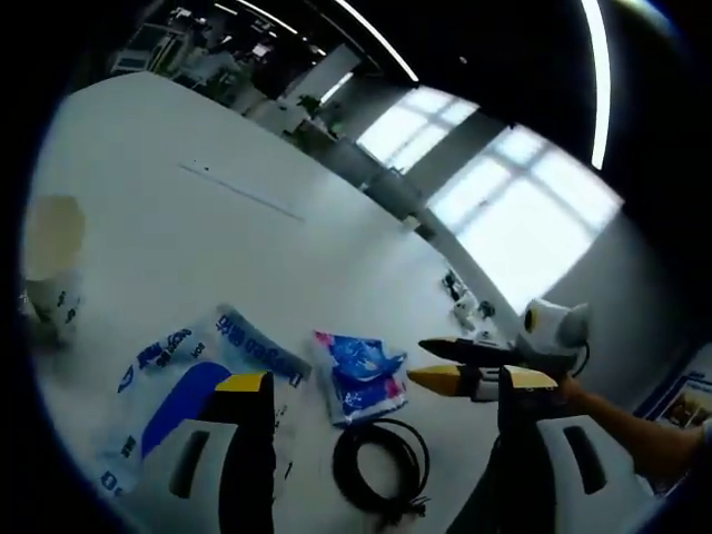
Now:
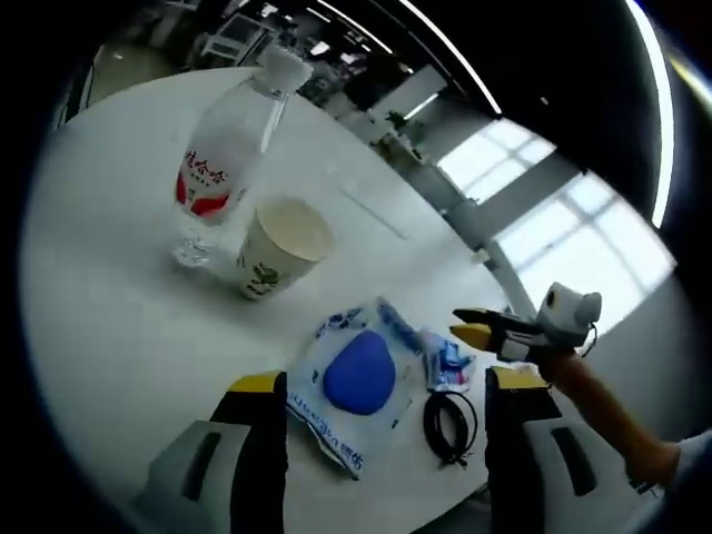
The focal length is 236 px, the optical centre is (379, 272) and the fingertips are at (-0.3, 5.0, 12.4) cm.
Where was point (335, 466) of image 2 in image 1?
out of view
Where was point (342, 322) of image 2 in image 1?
[159, 356]
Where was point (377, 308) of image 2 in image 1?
[219, 323]
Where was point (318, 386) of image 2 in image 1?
[136, 460]
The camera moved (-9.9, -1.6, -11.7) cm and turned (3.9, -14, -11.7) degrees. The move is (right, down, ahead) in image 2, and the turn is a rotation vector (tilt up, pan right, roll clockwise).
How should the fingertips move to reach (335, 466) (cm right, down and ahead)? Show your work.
In image 1: out of view, so can't triangulate
Depth by eye ≈ 15.0 cm
Right of the camera ≈ -3.8 cm
Down from the camera ≈ 16.7 cm
Offset = (right, down, depth) − fingertips = (-3.8, 16.7, 15.0) − (-0.3, 5.0, 12.4) = (-3.5, 11.7, 2.6) cm
Would the fingertips close on that exact spot? no
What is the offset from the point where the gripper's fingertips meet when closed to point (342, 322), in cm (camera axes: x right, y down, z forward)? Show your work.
In image 1: (159, 356)
Lens distortion: too large to triangulate
Depth by eye ≈ 25.7 cm
Right of the camera = (x − centre x) × depth ÷ focal length = (342 − 379) × 25.7 ÷ 236 = -4.0 cm
Down from the camera = (y − centre y) × depth ÷ focal length = (322 − 272) × 25.7 ÷ 236 = 5.4 cm
Offset = (right, down, depth) − fingertips = (-4.0, 5.4, 25.7) − (-0.3, 5.0, 12.4) = (-3.7, 0.4, 13.3) cm
Would the fingertips close on that exact spot? no
